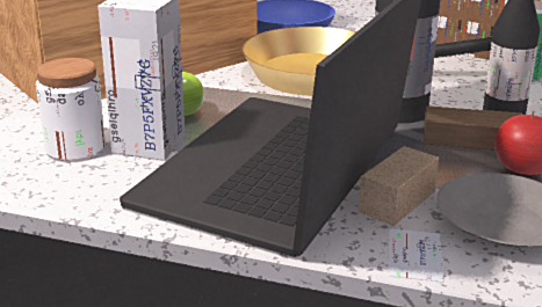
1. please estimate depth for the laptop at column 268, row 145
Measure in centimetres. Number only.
96.1
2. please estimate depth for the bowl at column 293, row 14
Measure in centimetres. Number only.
147.0
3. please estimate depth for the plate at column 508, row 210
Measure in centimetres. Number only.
84.5
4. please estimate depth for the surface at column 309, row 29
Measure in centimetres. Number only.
131.5
